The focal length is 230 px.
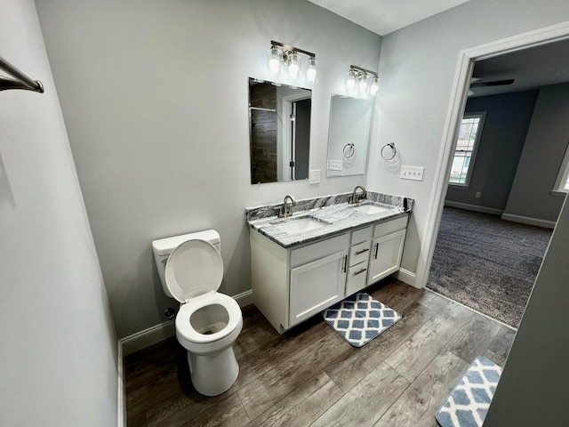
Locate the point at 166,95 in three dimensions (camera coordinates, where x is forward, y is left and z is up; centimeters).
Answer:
(143, 72, 72)

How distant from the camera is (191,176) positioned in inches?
63.9

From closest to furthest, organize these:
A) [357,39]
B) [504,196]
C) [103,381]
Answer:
[103,381] < [357,39] < [504,196]

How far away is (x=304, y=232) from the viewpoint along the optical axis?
5.71ft

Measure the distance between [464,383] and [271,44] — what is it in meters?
2.60

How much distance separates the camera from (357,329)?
186 cm

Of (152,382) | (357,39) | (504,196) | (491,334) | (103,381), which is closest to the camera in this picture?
(103,381)

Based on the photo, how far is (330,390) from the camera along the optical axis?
141 centimetres

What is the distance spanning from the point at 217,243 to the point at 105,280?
0.71m

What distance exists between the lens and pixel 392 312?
2.04 meters

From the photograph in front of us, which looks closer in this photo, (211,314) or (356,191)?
(211,314)

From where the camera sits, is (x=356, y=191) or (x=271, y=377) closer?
(x=271, y=377)

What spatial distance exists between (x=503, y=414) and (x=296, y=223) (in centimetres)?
152

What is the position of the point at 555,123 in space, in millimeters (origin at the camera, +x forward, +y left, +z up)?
(3996, -4637, 1546)

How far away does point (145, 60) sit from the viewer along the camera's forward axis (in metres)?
1.34

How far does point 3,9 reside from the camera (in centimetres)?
68

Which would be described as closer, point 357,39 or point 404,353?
point 404,353

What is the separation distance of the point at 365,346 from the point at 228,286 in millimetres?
1171

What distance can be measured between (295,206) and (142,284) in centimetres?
133

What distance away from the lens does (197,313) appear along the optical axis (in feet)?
5.19

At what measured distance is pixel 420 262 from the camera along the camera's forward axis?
91.8 inches

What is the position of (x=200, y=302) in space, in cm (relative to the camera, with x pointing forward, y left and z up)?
(152, 55, -58)

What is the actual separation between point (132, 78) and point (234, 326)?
59.6 inches
